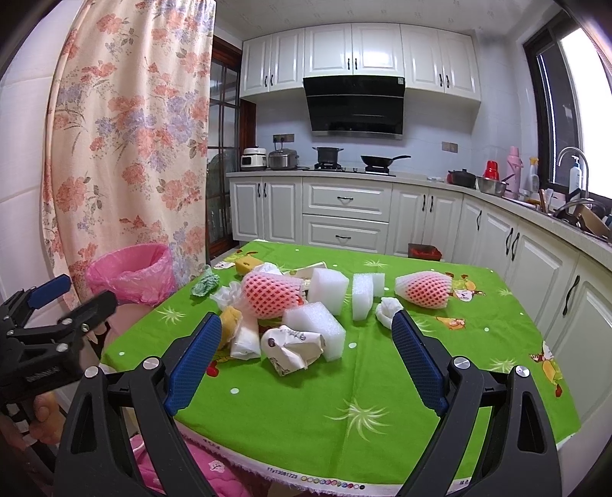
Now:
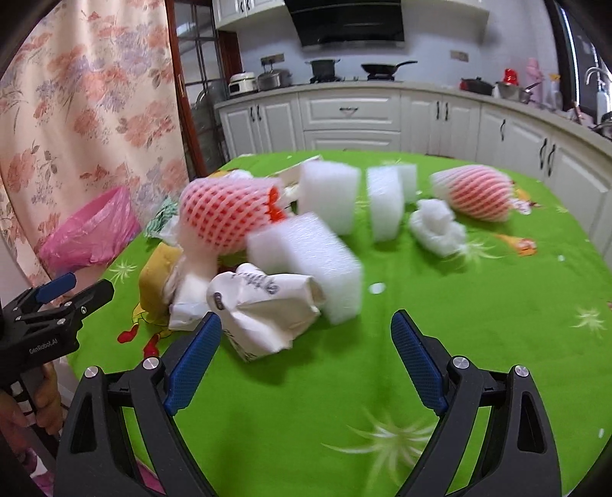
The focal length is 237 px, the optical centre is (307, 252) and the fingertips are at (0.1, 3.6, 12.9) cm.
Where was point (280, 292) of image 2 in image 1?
[307, 340]
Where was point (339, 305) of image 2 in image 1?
[331, 351]
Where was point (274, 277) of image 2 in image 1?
[303, 333]
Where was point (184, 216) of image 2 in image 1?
[246, 293]
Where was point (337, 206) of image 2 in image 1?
[334, 298]
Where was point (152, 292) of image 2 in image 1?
[224, 333]
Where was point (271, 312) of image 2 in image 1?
[299, 350]
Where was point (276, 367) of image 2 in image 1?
[297, 379]
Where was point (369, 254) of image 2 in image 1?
[350, 327]
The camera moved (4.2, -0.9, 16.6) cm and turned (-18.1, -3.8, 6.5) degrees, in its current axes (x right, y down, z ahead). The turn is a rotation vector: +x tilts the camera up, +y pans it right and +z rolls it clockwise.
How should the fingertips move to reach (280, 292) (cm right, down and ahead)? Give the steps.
Match in image 1: (307, 340)
Lens distortion: small
With the camera's turn undone = (307, 340) rotated by (18.1, 3.8, -6.5) degrees = (328, 260)
Shift in x = 328 - 280 = 48 px
Pixels from centre = 328 - 307 = 21 px
Depth = (focal length * move right - pixels from centre * move ahead) / shift = (237 * 4.2 - 21 * 16.6) / 48 = (995.4 - 348.6) / 48 = 646.8 / 48 = 13.5 cm
Right of the camera = (x - centre x) * depth / focal length = (280 - 307) * 13.5 / 237 = -1.5 cm
Down from the camera = (y - centre y) * depth / focal length = (292 - 252) * 13.5 / 237 = 2.3 cm
From the fingertips = (right, down, depth) - fingertips = (-1.5, 2.3, 13.5) - (0.1, 3.6, 12.9) = (-1.6, -1.3, 0.6) cm
Between the fingers? maybe
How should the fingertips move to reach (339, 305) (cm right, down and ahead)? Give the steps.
Match in image 1: (331, 351)
Lens distortion: too large to triangulate
Estimated depth ≈ 15.7 cm
Right of the camera = (x - centre x) * depth / focal length = (339 - 307) * 15.7 / 237 = 2.1 cm
Down from the camera = (y - centre y) * depth / focal length = (305 - 252) * 15.7 / 237 = 3.5 cm
From the fingertips = (right, down, depth) - fingertips = (2.1, 3.5, 15.7) - (0.1, 3.6, 12.9) = (2.0, -0.1, 2.8) cm
Between the fingers? no
